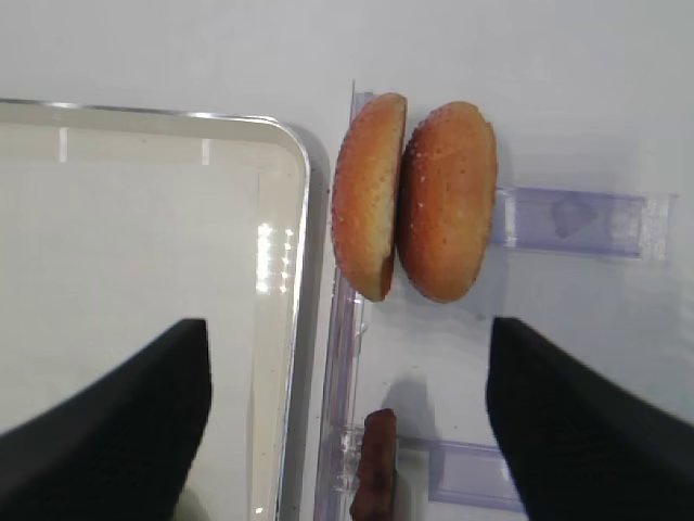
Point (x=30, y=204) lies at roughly 325 mm from the camera.
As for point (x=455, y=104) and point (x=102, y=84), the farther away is point (x=102, y=84).
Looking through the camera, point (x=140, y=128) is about 312 mm away.
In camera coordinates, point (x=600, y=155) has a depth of 293 mm.
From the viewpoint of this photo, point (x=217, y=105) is 313 mm away.
